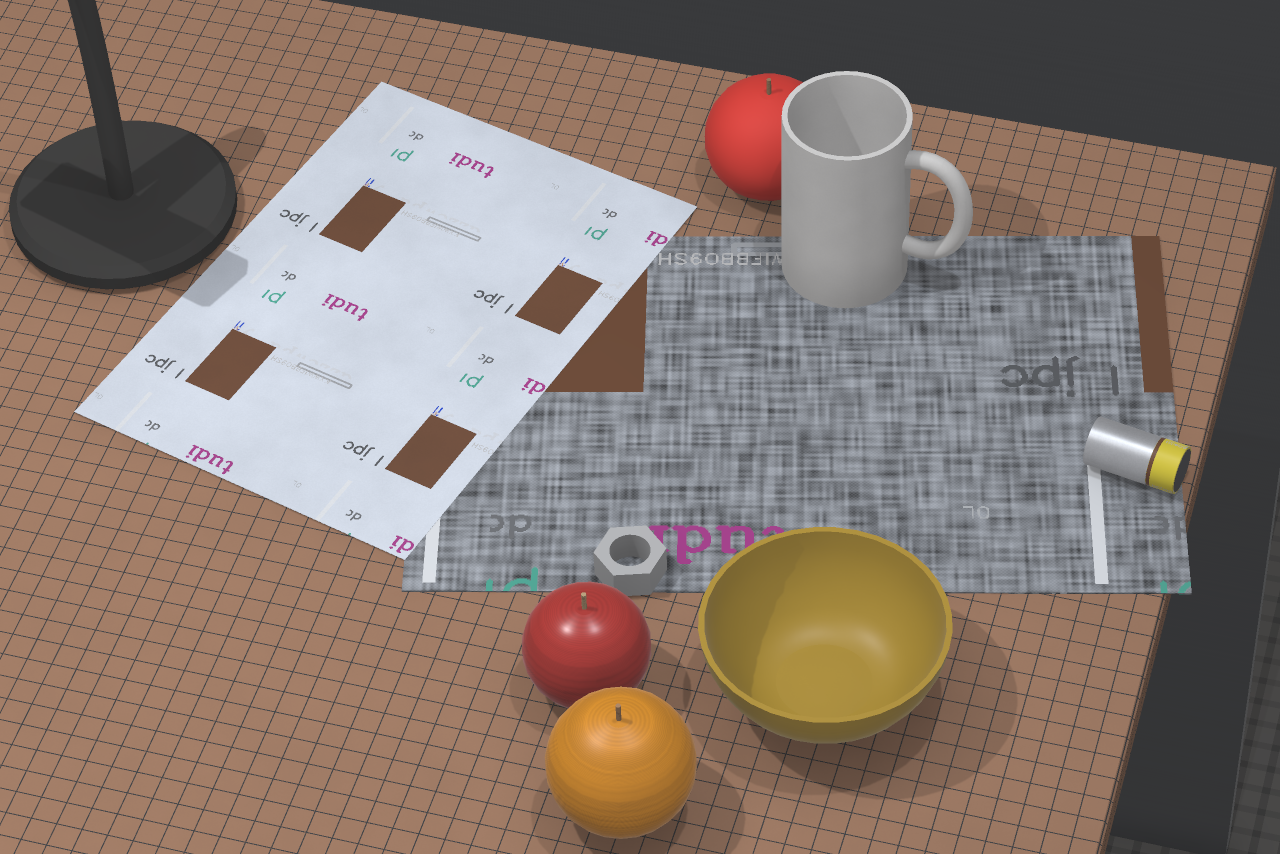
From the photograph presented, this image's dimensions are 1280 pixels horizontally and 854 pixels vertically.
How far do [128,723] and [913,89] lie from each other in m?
0.81

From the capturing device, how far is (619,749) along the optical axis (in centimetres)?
185.4

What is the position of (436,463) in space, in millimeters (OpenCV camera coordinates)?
(-106, 19, 2064)

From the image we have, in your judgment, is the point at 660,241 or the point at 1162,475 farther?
the point at 660,241

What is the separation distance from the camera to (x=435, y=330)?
83.86 inches

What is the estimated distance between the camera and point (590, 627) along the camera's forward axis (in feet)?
6.28

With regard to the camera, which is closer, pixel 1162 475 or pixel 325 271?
pixel 1162 475

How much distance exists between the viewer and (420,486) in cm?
205.4

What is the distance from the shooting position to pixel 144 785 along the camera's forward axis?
1.93 metres

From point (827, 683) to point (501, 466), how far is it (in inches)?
8.82

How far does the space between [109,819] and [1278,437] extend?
1037 mm

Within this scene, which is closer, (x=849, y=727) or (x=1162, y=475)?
(x=849, y=727)

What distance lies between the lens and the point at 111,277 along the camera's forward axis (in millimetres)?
2147

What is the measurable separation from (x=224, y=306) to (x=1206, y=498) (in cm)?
85.8

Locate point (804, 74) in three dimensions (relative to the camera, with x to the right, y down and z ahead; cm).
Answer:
(10.6, -22.8, 254.7)

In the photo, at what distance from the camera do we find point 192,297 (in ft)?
7.06

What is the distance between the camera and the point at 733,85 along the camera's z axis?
2.17 meters
